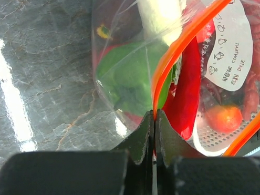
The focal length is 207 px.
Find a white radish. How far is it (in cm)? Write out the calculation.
Position in the image: (157, 4)
Opposite edges: (139, 12), (179, 3)
Size in the image = √((179 - 139)² + (12 - 3)²) = 41 px
True size ≈ 4.8 cm
Distance = focal length × true size / size in the image = 207 × 4.8 / 41 = 24.2 cm
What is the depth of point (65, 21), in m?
0.292
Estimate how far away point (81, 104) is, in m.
0.332
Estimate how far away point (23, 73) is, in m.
0.279
